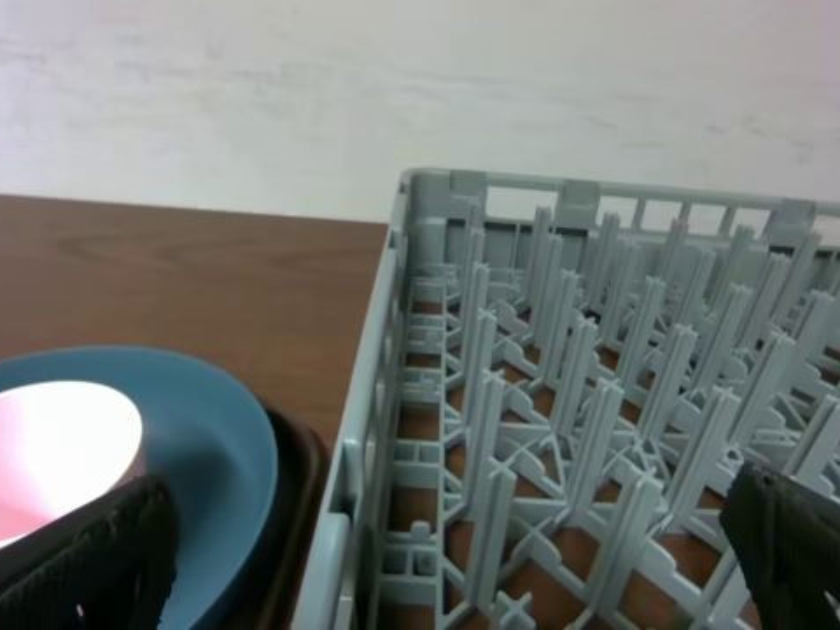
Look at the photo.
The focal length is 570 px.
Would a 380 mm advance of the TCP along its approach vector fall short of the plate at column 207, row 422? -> no
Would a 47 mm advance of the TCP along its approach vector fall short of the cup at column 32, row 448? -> yes
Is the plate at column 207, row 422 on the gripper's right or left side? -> The plate at column 207, row 422? left.
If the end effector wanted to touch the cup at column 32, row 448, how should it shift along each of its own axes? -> Shift 0.162 m left, 0.069 m down and 0.105 m forward.
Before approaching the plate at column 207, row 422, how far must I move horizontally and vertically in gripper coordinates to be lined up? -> It's 0.127 m left and 0.107 m down.
